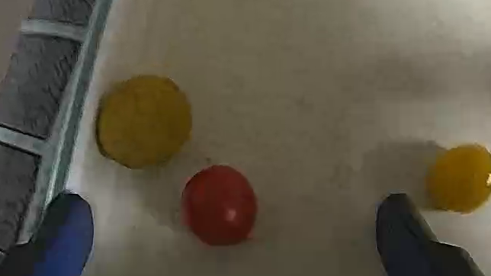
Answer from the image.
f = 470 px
Should someone behind the camera, looking the same way, grab the big yellow fruit near <144, 120> with their right or left hand to avoid reaching across their body? Answer: left
To drag a cursor across this photo from the red tomato near <219, 205> to the big yellow fruit near <144, 120>, which way would you move the mouse, left or right? Answer: left
